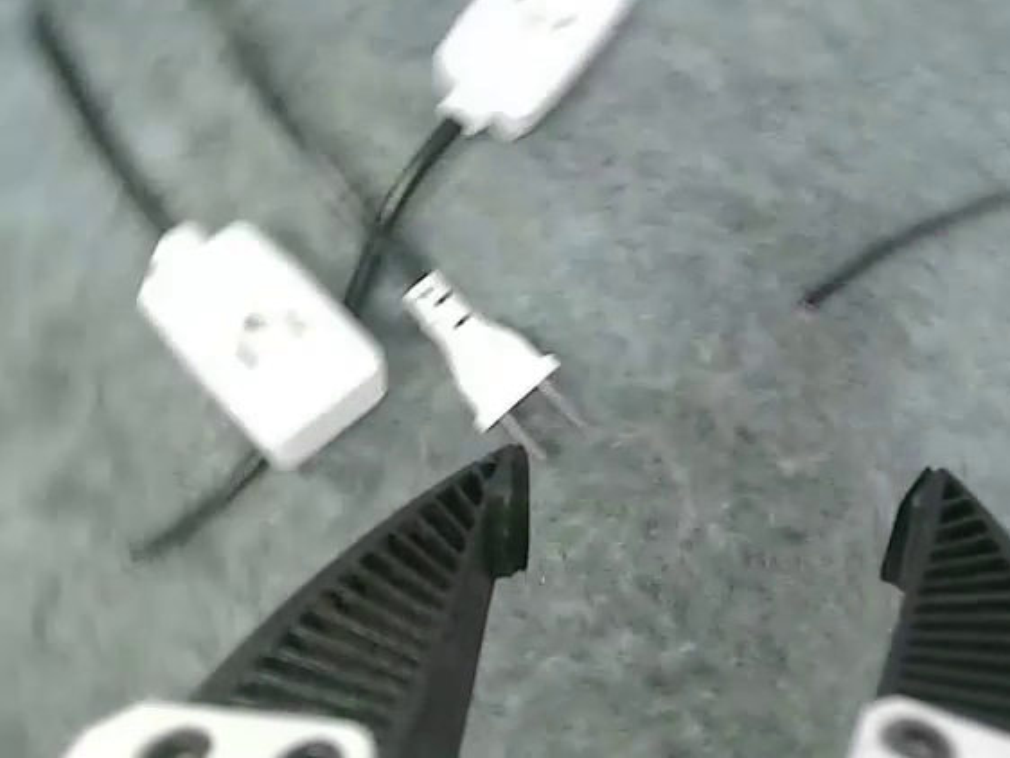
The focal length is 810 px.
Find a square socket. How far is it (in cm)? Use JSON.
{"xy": [261, 343], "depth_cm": 17.1}
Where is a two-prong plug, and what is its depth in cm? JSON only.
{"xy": [482, 360], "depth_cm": 19.8}
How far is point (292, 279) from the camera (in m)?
0.180
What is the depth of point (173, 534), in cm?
18.0
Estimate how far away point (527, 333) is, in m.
0.214
